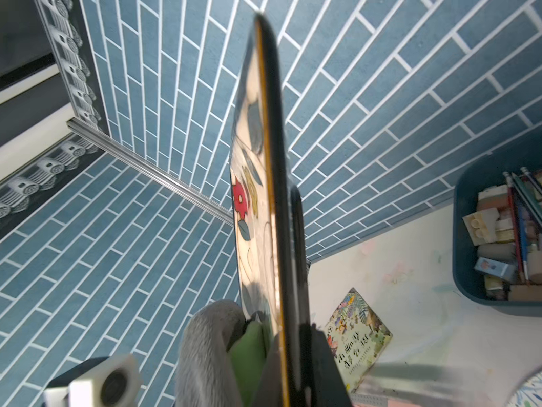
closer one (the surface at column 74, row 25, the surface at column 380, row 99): The surface at column 380, row 99.
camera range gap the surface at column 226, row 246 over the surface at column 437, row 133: 472 mm.
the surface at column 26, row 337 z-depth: 567 mm.
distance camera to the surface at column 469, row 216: 353 mm.
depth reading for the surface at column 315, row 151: 536 mm.
